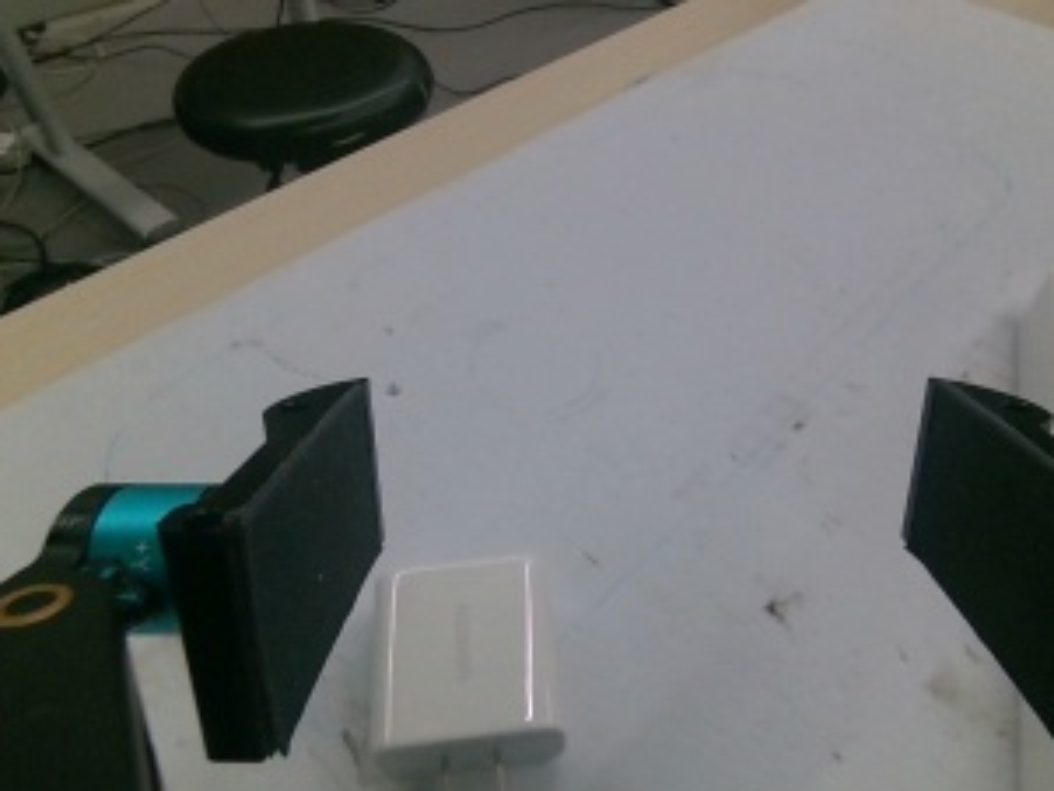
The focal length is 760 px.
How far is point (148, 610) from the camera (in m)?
0.074
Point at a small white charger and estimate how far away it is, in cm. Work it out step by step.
Pixel: (467, 684)
Edge pixels: (375, 702), (556, 685)
Size in the image = √((556 - 375)² + (702 - 685)²) = 182 px
Real size ≈ 4.4 cm
Distance = focal length · real size / size in the image = 760 · 4.4 / 182 = 18.4 cm
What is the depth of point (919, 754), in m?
0.205
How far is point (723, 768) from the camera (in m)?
0.201
